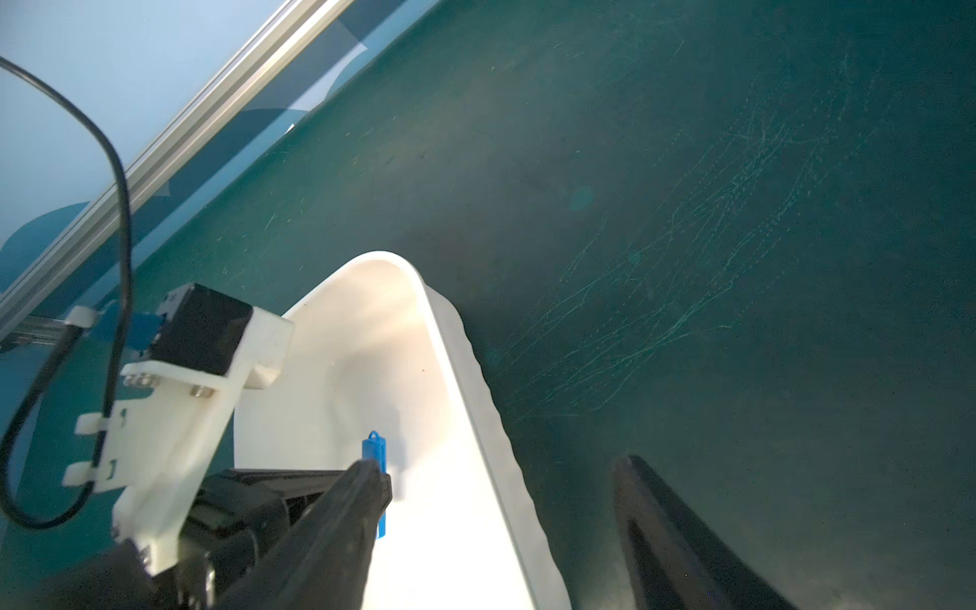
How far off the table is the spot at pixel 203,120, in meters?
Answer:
0.070
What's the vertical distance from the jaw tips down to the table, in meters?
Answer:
0.118
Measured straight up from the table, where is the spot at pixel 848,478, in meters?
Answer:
0.000
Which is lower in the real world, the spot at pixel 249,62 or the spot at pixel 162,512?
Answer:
spot at pixel 249,62
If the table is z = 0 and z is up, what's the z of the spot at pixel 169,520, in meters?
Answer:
0.136
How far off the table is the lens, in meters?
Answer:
0.215
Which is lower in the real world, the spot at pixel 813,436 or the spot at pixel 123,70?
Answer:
spot at pixel 813,436
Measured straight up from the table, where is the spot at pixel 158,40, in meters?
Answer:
0.132
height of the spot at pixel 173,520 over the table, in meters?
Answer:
0.134
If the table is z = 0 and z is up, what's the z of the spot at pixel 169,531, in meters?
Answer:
0.135
